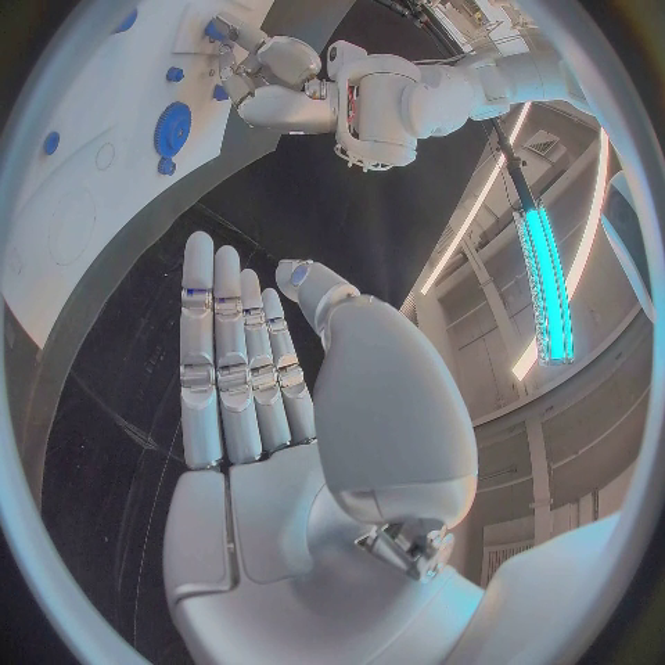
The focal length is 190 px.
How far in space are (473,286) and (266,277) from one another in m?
2.842

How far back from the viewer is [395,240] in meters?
1.061

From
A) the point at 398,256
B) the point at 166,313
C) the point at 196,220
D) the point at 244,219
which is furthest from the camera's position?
the point at 398,256

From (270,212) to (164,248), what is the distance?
21.41 inches

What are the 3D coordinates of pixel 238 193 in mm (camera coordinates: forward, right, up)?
(789, -442, 567)

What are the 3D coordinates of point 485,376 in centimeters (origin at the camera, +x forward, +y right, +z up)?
(202.1, 223.0, -49.0)

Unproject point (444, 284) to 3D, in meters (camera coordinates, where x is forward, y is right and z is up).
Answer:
(2.560, 1.856, 0.600)

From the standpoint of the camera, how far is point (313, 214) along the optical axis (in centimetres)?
93.1

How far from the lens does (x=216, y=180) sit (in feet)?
1.099

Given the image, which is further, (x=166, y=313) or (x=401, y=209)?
(x=401, y=209)

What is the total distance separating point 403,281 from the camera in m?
1.221

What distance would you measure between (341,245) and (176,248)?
85.9 centimetres

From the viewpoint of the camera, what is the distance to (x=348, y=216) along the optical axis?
963mm

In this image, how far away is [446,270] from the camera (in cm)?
245.7

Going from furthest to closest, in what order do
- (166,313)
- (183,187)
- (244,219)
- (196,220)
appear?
(244,219) > (196,220) > (166,313) > (183,187)

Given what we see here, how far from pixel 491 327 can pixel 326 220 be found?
2.619 metres

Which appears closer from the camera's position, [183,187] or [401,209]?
[183,187]

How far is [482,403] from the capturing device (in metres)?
1.960

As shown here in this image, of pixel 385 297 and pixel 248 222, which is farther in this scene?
pixel 385 297

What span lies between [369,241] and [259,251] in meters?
0.631

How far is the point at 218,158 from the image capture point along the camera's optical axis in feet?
0.937

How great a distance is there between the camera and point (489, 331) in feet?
6.800

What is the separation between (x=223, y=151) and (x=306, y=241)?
72.8cm
